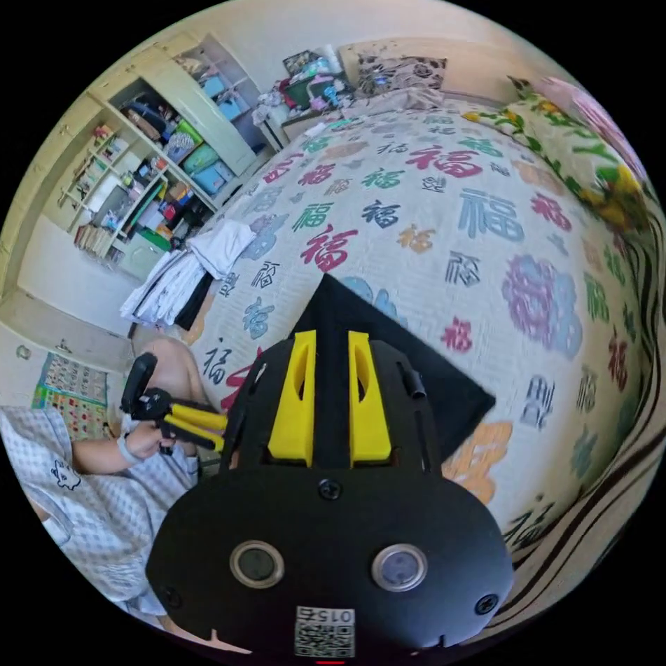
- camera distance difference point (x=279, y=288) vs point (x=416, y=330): 122 millimeters
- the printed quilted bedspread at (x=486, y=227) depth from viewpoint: 275 millimeters
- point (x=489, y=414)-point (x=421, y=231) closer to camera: point (x=489, y=414)
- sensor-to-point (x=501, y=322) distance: 228 millimeters
